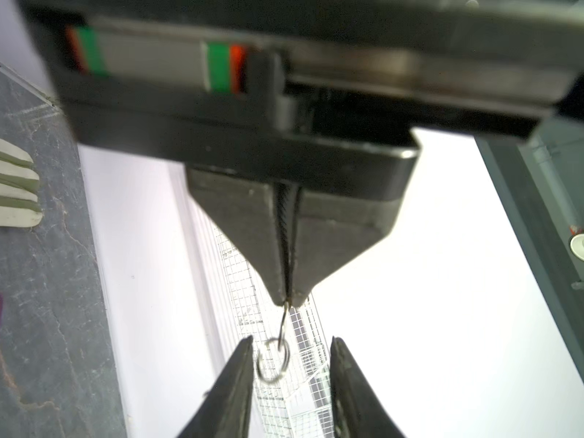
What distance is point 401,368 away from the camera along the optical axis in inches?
20.84

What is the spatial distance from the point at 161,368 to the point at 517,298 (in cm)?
79.5

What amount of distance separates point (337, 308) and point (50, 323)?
0.488 meters

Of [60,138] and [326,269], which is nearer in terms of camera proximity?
[326,269]

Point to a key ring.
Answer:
(272, 360)

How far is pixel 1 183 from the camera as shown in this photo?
33.7 centimetres

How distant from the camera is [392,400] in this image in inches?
20.48

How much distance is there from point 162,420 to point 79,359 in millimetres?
210

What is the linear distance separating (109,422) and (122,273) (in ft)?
0.807

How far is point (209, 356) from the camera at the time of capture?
0.531 meters

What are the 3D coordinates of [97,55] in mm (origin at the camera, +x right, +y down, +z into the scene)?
(-31, -24, 38)

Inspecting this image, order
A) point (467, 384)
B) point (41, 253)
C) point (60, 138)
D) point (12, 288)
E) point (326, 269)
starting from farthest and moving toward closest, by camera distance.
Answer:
point (467, 384) > point (60, 138) > point (41, 253) > point (12, 288) > point (326, 269)

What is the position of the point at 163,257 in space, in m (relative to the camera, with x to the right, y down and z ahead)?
(-0.286, 0.079, 0.549)

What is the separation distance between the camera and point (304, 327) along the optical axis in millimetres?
518

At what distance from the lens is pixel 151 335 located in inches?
20.57

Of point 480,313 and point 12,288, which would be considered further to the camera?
point 480,313

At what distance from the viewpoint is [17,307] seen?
331 millimetres

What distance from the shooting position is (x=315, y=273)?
6.9 cm
